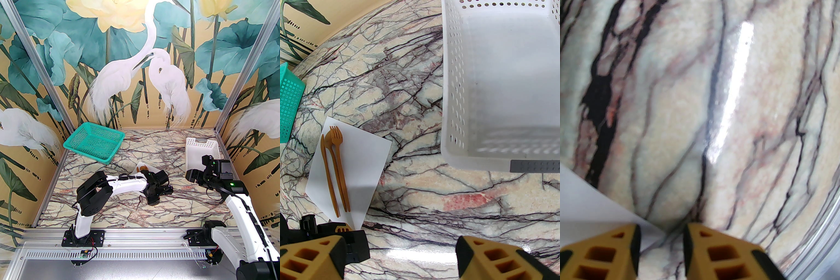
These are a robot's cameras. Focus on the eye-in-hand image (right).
The distance from the camera to point [628, 172] comes out to 79 mm.
The distance between the lens and point [578, 210] is 79 mm.
The estimated depth of point [630, 197] from the camera is 83 mm.
Looking through the camera, point [777, 111] is about 88 mm away.
Point [634, 110] is at a depth of 72 mm.
The distance between the lens and point [702, 239] is 75 mm.
From the look of it, point [787, 10] is 74 mm from the camera.
